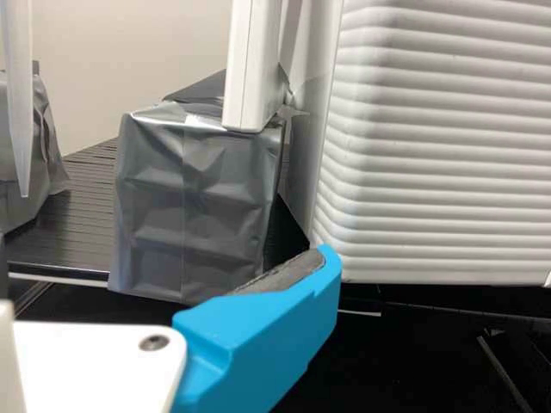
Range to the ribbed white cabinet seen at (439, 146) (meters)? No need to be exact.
0.17
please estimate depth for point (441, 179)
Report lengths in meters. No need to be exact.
0.18
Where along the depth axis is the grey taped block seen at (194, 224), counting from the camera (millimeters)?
208
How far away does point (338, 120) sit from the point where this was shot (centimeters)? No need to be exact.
18
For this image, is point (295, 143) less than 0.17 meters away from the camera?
Nope
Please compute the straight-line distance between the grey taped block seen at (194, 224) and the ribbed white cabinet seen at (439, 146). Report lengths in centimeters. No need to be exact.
13
